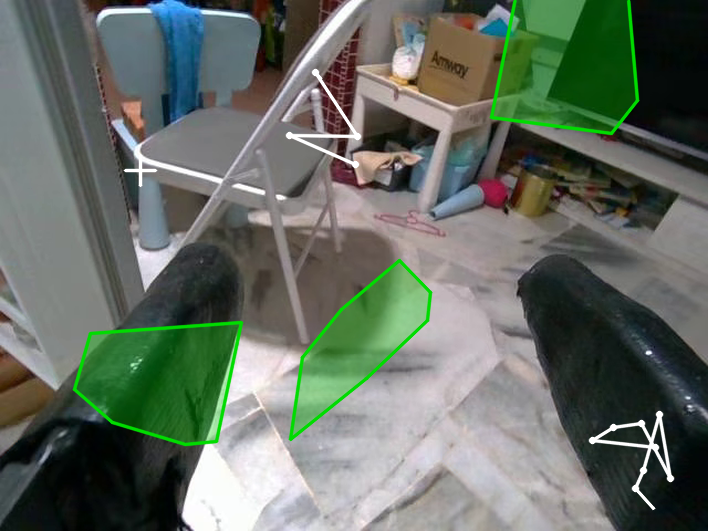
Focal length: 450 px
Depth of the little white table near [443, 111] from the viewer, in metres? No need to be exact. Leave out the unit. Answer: 1.46
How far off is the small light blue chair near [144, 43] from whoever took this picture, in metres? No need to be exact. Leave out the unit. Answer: 0.97
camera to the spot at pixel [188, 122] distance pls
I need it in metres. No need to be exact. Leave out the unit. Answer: 1.05
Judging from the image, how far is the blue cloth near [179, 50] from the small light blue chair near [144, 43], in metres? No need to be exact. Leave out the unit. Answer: 0.07
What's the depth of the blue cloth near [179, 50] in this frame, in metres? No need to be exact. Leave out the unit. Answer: 1.00
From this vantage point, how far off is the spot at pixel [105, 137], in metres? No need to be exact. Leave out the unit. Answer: 0.44
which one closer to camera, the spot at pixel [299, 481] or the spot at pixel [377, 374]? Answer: spot at pixel [299, 481]
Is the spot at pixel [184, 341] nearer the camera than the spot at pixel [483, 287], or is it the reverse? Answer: spot at pixel [184, 341]
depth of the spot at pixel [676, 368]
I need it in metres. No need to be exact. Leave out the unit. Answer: 0.06
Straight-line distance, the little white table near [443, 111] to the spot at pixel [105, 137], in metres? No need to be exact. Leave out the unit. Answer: 1.21
